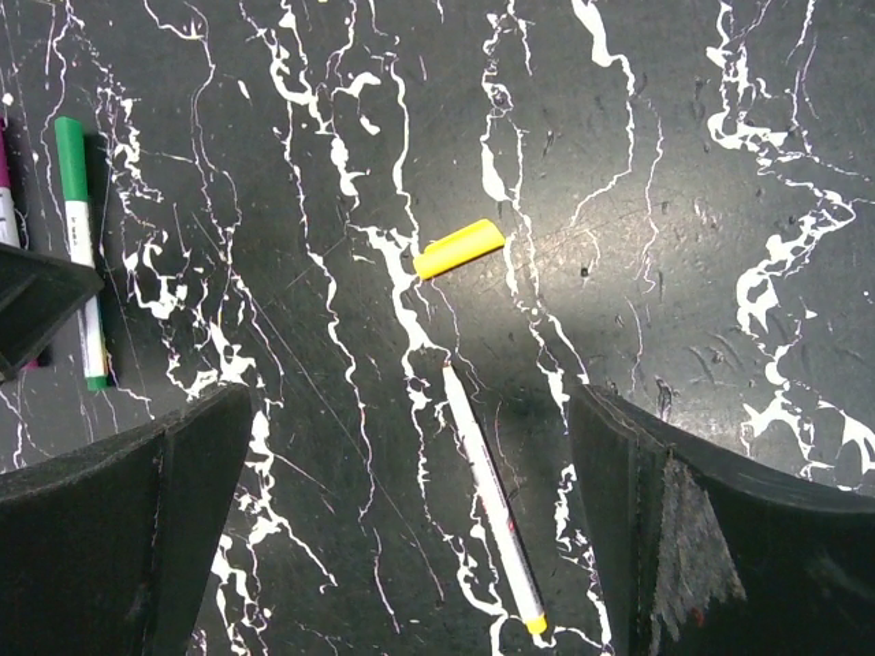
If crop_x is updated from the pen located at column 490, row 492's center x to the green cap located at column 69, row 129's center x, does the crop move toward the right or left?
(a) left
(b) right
a
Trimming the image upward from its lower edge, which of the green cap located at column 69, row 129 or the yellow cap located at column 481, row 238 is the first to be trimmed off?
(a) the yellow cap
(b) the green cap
a
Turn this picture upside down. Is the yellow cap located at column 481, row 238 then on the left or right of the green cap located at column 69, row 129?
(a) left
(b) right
a
